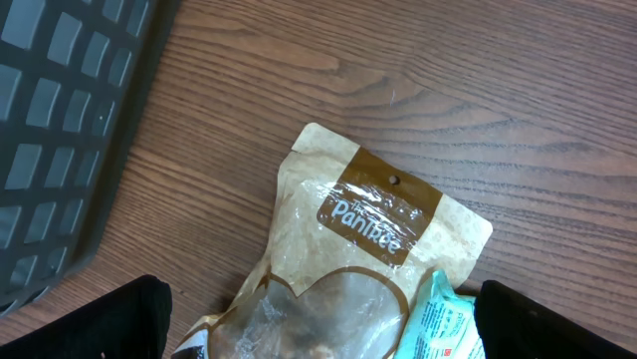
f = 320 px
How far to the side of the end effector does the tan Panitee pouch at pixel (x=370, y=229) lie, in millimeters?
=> 36 millimetres right.
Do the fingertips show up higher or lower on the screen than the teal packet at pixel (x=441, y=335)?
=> Higher.
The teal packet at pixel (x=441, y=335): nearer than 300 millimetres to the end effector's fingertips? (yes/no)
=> Yes.
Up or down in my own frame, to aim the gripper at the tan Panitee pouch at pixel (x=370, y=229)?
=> Down.
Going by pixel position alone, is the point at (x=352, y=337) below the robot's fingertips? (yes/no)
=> Yes.
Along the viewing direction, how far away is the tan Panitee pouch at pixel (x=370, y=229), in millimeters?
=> 223 millimetres.
